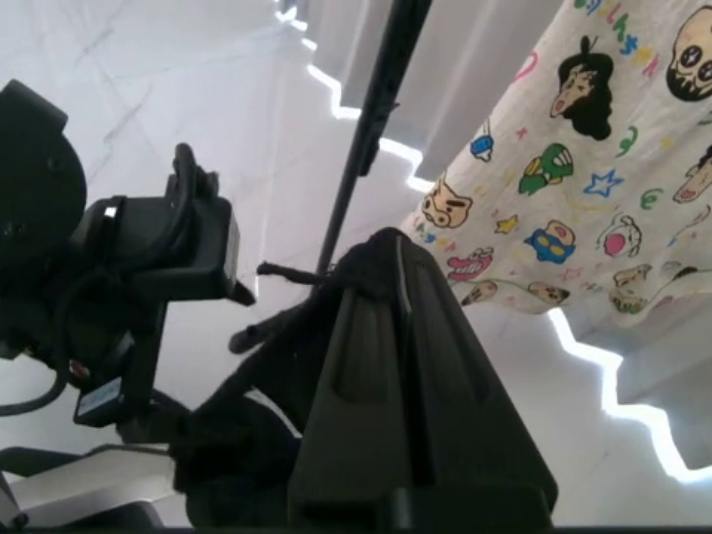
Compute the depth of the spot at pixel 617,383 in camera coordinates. 1.114 metres
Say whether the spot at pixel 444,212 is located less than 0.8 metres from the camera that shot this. yes
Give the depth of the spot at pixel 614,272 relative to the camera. 0.473 metres
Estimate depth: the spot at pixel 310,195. 1.255 metres
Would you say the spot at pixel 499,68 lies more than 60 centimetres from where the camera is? yes
